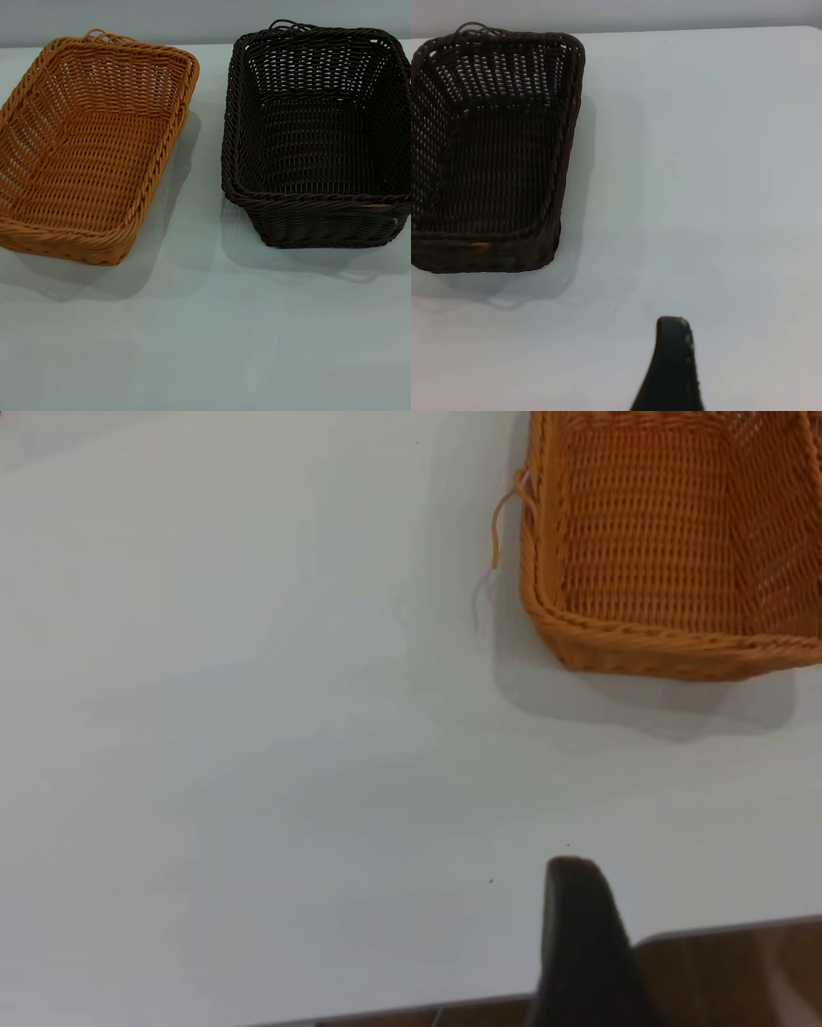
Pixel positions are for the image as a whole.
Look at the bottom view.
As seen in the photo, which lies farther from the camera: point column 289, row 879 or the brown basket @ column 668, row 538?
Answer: The brown basket @ column 668, row 538.
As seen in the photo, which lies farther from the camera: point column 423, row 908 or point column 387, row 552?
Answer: Point column 387, row 552.
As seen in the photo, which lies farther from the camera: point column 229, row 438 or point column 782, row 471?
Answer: Point column 229, row 438.
